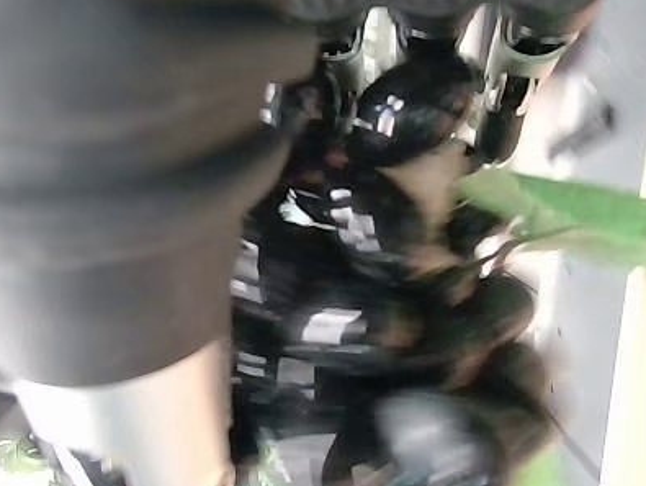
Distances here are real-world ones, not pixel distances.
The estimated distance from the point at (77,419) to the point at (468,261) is eight centimetres.
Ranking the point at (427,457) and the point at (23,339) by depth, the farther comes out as the point at (427,457).
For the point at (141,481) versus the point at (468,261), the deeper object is the point at (468,261).
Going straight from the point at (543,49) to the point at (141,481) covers twelve centimetres.
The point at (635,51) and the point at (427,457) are sixty-three centimetres apart.
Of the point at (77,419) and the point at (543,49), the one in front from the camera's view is the point at (77,419).
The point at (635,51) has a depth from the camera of fifty-eight centimetres.
